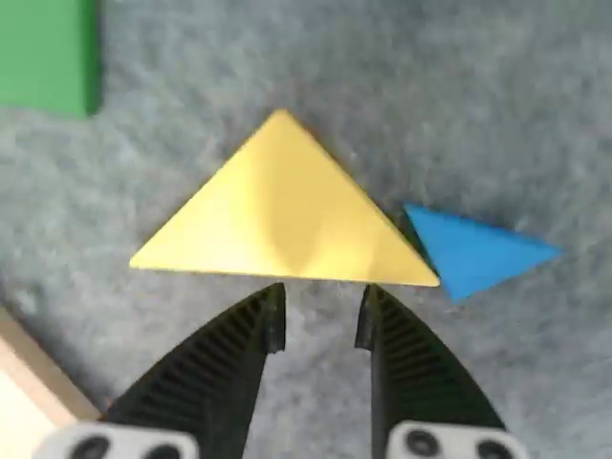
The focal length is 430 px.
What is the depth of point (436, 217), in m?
0.13
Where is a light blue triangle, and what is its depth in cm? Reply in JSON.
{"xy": [473, 251], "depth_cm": 12.9}
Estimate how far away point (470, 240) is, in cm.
12.8
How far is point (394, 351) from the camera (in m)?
0.10
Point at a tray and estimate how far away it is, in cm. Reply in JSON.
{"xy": [33, 382], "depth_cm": 14.8}
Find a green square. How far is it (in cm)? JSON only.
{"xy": [48, 52], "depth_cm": 11.4}
